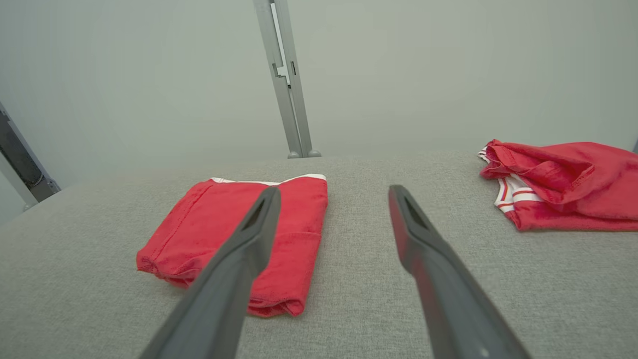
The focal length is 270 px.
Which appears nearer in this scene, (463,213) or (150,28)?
(463,213)

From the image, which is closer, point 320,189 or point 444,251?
point 444,251

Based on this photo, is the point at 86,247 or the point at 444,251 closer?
the point at 444,251

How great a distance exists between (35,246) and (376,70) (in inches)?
29.08

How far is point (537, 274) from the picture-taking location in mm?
221

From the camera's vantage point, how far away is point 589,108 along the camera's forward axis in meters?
0.66

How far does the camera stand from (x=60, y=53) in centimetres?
77.2

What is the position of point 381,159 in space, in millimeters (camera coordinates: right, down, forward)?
(105, -34, 450)

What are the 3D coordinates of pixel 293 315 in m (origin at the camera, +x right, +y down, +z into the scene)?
(-0.020, 0.108, 0.216)

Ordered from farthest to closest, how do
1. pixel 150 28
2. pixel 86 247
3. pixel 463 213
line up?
pixel 150 28
pixel 86 247
pixel 463 213

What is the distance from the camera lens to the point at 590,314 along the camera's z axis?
188mm

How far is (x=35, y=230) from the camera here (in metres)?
0.42

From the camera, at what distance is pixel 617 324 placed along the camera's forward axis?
178 millimetres

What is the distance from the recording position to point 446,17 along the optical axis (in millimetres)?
605

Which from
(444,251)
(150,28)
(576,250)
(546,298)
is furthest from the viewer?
(150,28)

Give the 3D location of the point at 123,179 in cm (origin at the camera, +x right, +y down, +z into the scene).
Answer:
(-38.7, 0.0, 53.6)

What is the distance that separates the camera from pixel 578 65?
0.61 meters

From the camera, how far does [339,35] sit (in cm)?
65.6

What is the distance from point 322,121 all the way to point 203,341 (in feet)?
2.46

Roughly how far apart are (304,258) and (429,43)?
628 mm

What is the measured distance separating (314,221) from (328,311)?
3.48 inches

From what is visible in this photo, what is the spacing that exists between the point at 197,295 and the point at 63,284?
0.36 metres

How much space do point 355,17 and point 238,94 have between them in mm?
378
